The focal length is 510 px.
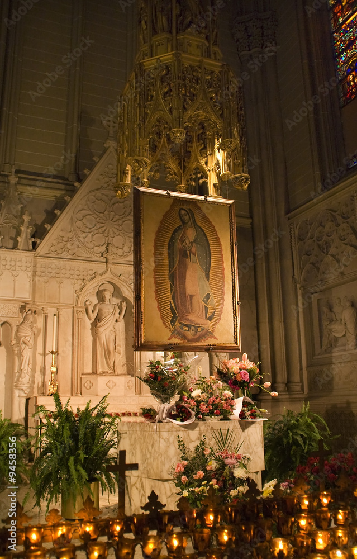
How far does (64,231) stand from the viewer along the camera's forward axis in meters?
9.86

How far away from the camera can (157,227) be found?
23.4ft

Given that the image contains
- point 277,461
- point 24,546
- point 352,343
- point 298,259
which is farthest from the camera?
point 298,259

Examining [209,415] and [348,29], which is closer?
[209,415]

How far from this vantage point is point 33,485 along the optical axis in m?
5.01

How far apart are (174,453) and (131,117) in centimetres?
468

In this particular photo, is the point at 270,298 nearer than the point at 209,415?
No

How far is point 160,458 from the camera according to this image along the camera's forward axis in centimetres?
478

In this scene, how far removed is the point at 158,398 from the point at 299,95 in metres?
9.05

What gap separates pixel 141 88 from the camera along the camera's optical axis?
708 cm

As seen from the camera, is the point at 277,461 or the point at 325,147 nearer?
the point at 277,461

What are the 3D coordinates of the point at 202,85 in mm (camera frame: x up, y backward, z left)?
(2628, -6867, -326)

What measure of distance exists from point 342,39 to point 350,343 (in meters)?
6.89

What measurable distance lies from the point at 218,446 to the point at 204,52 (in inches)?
206

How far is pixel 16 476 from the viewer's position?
5.82 meters

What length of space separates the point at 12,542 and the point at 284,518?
1.61 metres

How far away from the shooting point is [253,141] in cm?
1252

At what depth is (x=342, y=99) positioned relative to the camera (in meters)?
11.2

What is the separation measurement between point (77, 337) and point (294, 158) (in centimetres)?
652

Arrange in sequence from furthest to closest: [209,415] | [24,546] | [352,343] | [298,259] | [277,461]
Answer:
[298,259] > [352,343] > [277,461] > [209,415] > [24,546]

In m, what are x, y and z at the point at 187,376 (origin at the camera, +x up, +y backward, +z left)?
(-1.11, -5.80, -0.11)

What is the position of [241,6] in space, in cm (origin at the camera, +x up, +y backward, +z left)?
(729, -1353, -169)

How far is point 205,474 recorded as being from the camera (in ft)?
14.4
